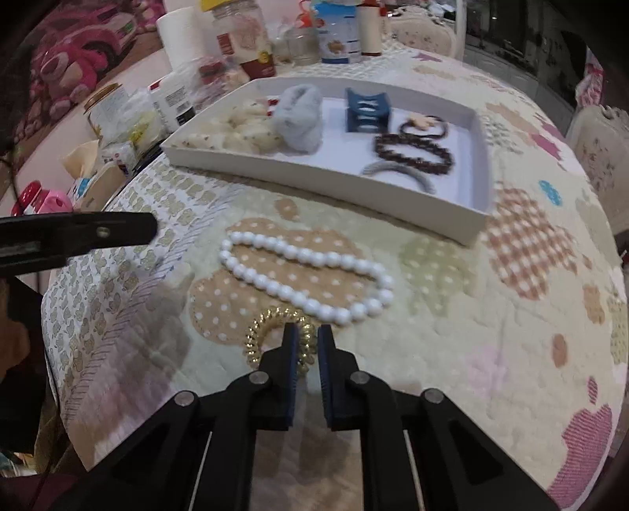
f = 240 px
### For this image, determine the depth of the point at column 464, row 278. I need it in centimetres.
Roughly 13.4 cm from the viewpoint.

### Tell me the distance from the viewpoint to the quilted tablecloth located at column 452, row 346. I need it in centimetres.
Depth: 11.5 cm.

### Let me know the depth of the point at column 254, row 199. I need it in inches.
The depth is 7.7 in.

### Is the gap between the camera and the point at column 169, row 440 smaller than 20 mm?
no

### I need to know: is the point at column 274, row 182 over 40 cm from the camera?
no

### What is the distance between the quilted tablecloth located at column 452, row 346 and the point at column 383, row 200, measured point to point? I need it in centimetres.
Close to 10.4 cm.

